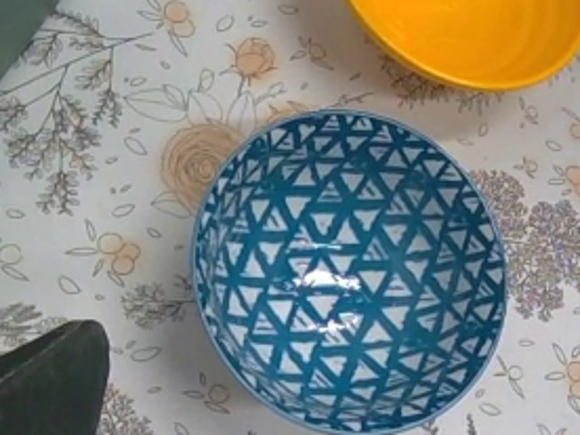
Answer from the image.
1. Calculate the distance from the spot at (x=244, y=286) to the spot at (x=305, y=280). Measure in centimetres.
approximately 2.7 cm
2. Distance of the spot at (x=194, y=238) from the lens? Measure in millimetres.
approximately 275 mm
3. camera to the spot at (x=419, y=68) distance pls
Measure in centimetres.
approximately 32.8 cm
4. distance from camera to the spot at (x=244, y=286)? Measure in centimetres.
approximately 31.9 cm
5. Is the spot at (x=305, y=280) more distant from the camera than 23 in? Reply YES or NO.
NO
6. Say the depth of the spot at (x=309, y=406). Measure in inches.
approximately 11.2 in
